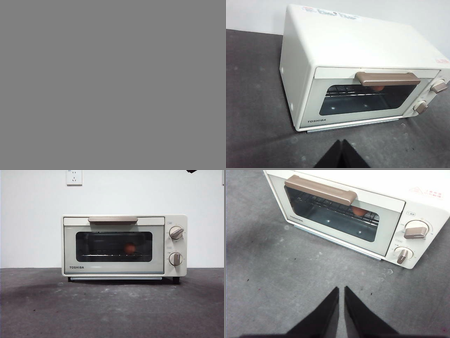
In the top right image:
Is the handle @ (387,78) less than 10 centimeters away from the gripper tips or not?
no
